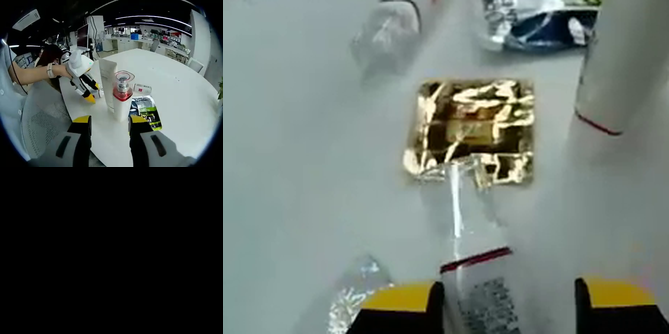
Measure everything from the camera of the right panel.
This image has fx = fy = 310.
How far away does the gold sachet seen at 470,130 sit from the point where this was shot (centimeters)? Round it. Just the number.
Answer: 16
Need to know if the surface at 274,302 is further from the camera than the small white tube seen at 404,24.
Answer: no
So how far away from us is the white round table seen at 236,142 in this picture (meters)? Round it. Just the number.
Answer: 0.19
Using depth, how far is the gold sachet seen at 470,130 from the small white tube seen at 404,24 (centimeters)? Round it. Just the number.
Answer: 8
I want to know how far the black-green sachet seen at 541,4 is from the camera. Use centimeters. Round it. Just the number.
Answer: 19
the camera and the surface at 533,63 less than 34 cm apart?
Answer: yes
